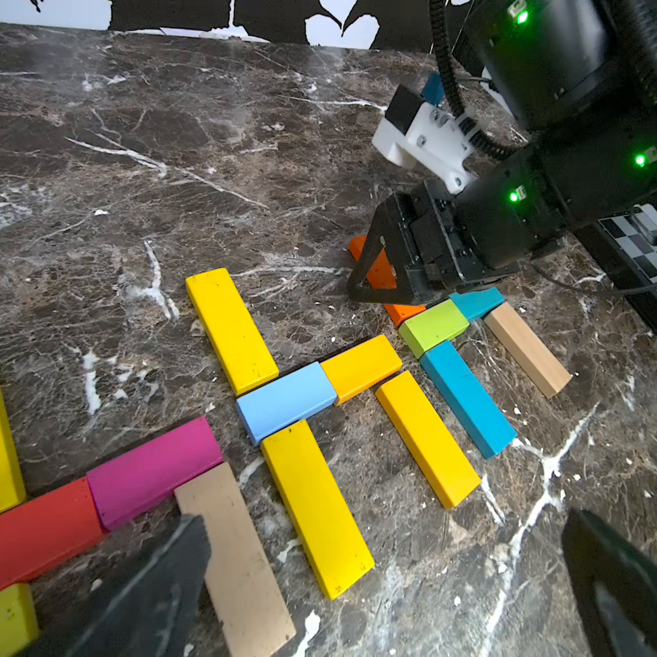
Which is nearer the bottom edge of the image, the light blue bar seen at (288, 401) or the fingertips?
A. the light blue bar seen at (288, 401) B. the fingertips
B
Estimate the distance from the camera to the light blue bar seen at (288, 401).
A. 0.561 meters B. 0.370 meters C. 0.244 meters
C
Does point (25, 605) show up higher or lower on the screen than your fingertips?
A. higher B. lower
B
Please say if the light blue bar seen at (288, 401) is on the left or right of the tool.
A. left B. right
A
